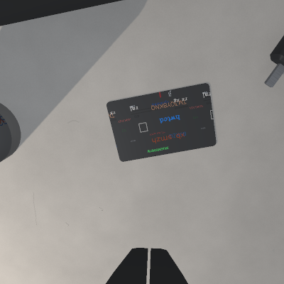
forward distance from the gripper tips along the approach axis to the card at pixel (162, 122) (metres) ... 0.138
